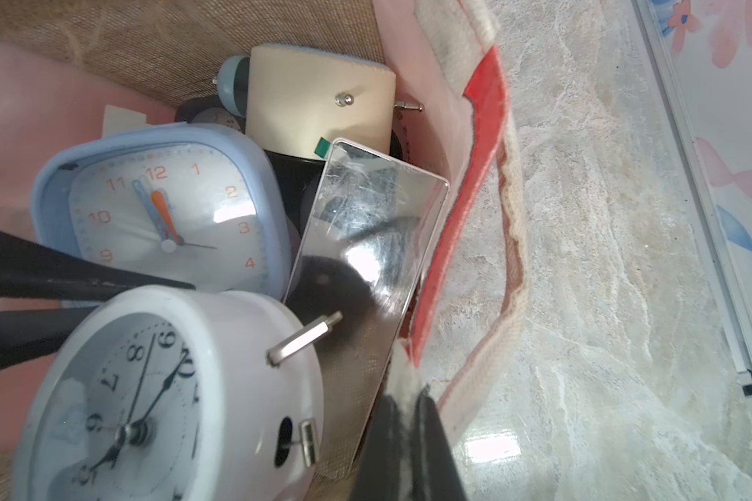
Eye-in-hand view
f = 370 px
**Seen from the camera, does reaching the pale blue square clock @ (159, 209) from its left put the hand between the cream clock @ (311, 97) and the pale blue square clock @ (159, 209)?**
No

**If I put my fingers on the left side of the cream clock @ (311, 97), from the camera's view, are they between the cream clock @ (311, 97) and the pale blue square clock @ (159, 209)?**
Yes

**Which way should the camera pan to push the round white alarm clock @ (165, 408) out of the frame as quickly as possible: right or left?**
Right

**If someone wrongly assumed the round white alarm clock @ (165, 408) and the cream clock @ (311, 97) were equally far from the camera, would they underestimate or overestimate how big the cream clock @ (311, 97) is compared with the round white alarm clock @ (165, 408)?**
Underestimate

